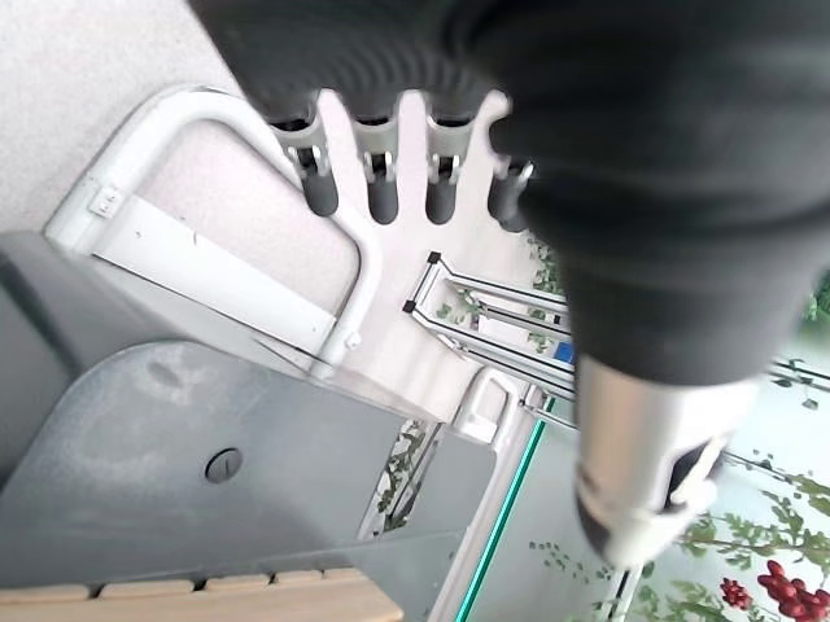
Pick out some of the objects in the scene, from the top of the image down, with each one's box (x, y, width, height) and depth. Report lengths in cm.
- metal frame rack: [403, 251, 172, 149]; 118.2 cm
- green leafy plant: [436, 289, 45, 39]; 134.5 cm
- green leafy plant: [376, 420, 51, 113]; 45.4 cm

